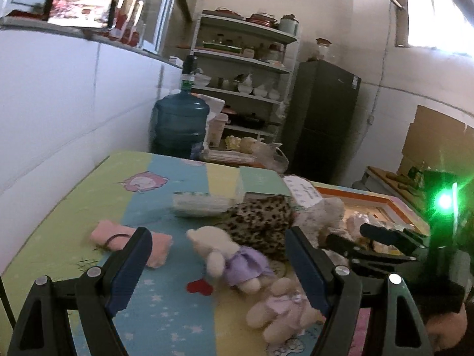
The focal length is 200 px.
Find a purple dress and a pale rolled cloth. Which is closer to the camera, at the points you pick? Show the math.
Purple dress: pixel (235, 261), depth ≈ 18.8 cm
Pale rolled cloth: pixel (198, 204), depth ≈ 26.4 cm
Comparison: 18.8 < 26.4
Answer: purple dress
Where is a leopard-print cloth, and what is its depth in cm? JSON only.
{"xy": [258, 224], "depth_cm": 23.8}
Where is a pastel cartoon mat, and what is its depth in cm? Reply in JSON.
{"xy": [172, 324], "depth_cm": 14.7}
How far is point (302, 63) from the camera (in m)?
1.90
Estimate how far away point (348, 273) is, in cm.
6.6
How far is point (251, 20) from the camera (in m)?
1.58
